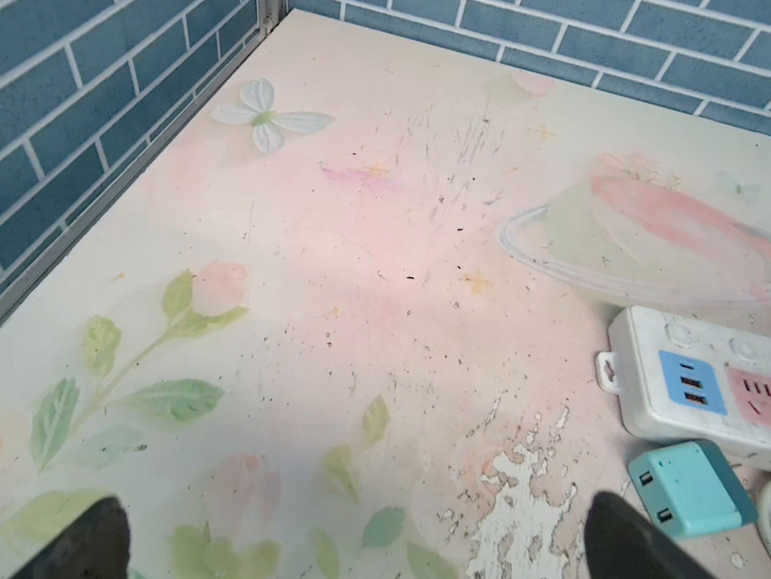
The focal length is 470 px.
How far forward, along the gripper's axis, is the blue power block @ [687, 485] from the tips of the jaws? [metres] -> 0.108
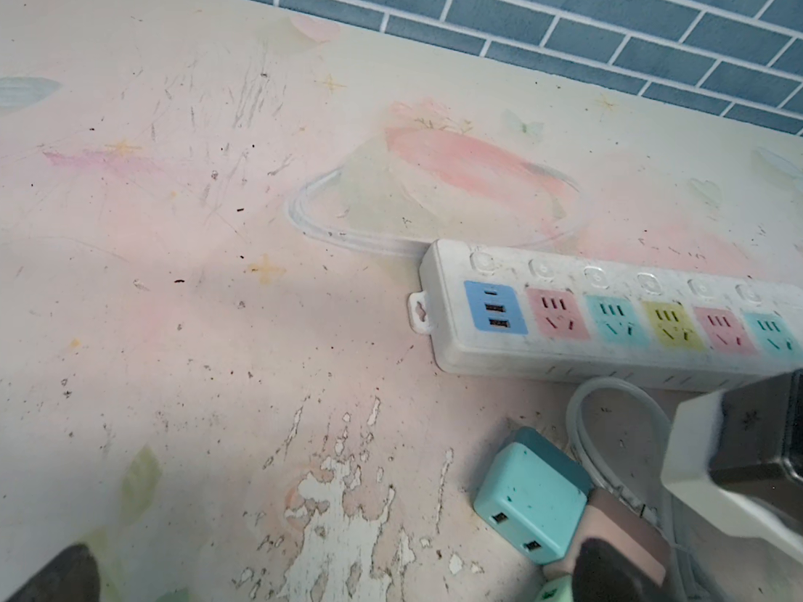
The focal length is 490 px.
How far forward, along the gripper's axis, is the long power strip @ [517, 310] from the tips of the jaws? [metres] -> 0.190
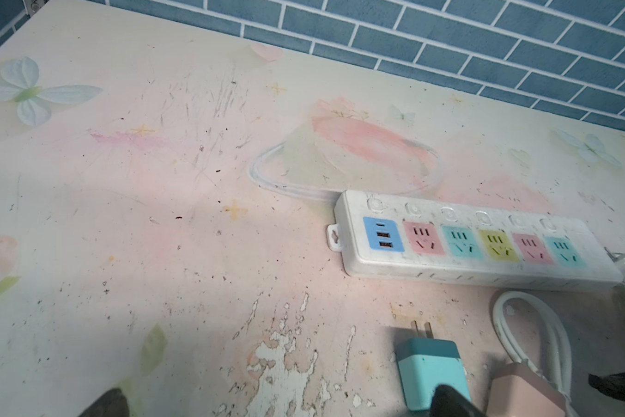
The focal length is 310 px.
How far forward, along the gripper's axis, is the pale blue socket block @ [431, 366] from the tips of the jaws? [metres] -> 0.096
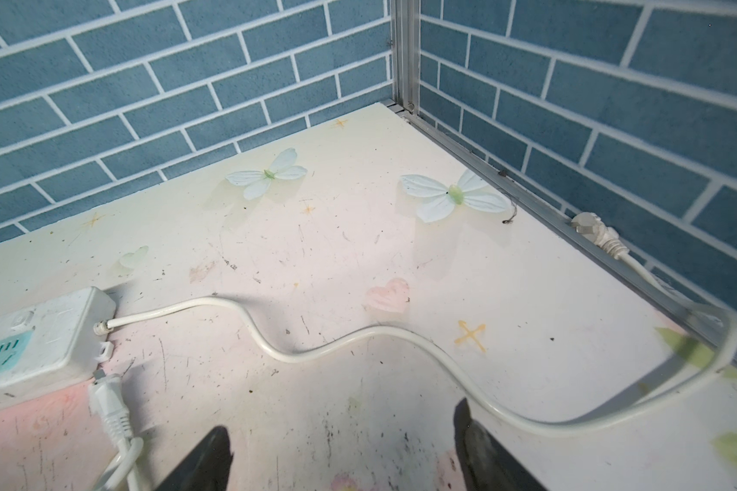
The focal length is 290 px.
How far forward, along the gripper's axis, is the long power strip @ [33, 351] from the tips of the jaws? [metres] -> 0.118
